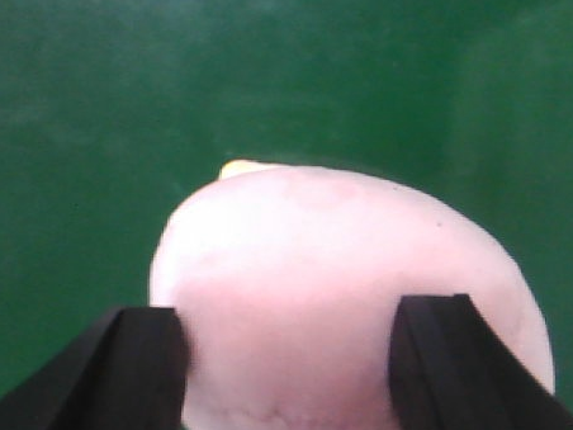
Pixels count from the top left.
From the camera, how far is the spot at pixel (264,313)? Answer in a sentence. The distance from the camera to the spot at pixel (264,313) comes out to 0.116m.
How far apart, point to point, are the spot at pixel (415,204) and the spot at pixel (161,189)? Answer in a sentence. The real-world distance between the spot at pixel (415,204) and the spot at pixel (161,189) is approximately 0.080m.
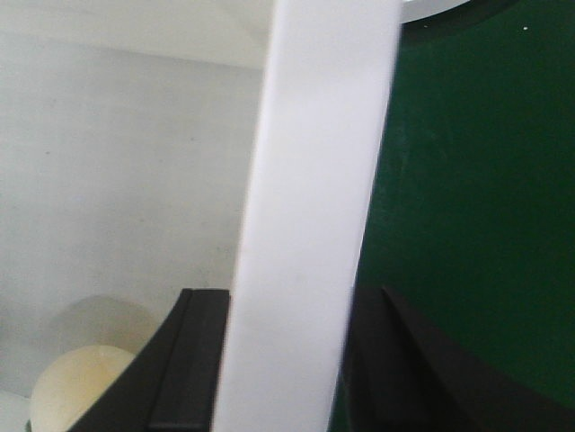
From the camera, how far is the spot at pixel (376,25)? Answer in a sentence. The distance from the camera to the spot at pixel (376,25) comes out to 0.077m.
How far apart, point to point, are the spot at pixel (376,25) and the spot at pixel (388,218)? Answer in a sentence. The real-world distance between the spot at pixel (376,25) and the spot at pixel (388,218) is approximately 0.263m.
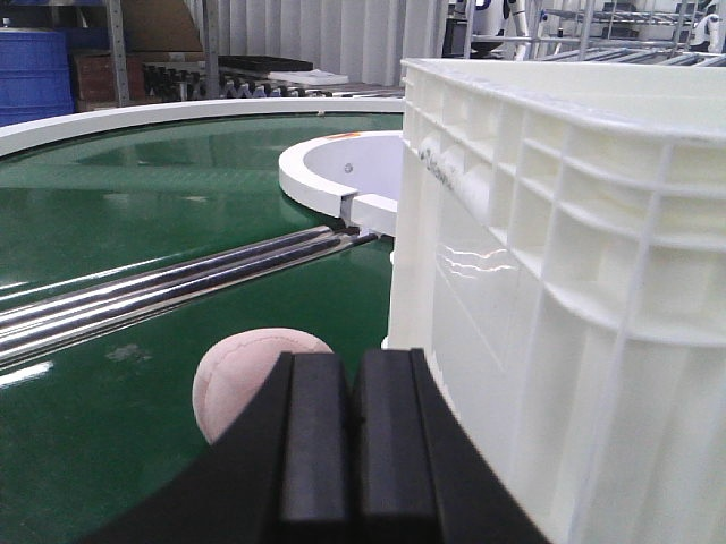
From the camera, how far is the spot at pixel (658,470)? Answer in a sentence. The distance from the camera to the spot at pixel (658,470) comes out to 0.170m.
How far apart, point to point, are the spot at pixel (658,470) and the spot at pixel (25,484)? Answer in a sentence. The real-world distance between the spot at pixel (658,470) and the spot at pixel (25,484) is approximately 0.309m.
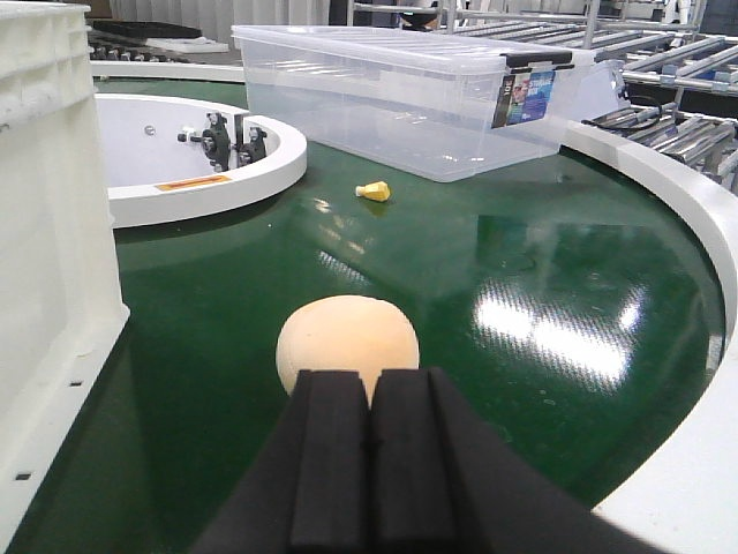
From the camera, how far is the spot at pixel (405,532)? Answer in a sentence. The distance from the camera to the spot at pixel (405,532) comes out to 0.078m.
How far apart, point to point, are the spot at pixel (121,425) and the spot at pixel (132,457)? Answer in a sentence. The real-world distance between the spot at pixel (121,425) and the spot at pixel (132,457) is approximately 0.029m.
